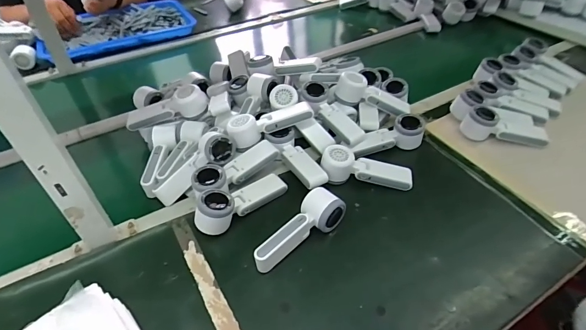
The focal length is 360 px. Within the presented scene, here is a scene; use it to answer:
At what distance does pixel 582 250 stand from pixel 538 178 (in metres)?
0.459

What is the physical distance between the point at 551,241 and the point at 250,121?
0.537 meters

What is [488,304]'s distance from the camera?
19.31 inches

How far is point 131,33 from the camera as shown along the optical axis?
1.113m

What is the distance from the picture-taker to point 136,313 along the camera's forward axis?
480 mm

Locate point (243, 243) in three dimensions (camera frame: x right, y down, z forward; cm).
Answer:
(-8.0, 12.8, 57.7)

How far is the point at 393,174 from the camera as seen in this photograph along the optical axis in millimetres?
648

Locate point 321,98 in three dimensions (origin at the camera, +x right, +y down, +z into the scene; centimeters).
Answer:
(5.9, -13.7, 73.2)

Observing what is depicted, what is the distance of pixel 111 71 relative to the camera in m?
1.288

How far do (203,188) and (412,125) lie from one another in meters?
0.414

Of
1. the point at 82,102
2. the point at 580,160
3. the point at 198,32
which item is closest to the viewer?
the point at 580,160

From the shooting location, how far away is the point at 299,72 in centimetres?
79.1

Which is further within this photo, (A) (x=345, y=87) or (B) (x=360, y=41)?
(B) (x=360, y=41)

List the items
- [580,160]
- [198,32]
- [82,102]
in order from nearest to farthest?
[580,160] < [82,102] < [198,32]

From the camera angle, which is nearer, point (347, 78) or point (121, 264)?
point (121, 264)

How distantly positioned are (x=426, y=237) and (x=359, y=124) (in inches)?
11.04

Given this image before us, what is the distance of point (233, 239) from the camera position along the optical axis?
582 millimetres

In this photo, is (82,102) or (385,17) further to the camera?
(385,17)

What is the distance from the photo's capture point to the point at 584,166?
0.789 m

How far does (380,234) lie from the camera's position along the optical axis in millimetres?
561

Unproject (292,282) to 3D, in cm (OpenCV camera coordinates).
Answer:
(0.0, 17.2, 52.1)

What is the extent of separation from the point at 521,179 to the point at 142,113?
1.015 meters

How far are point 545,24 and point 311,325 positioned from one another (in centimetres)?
115.2
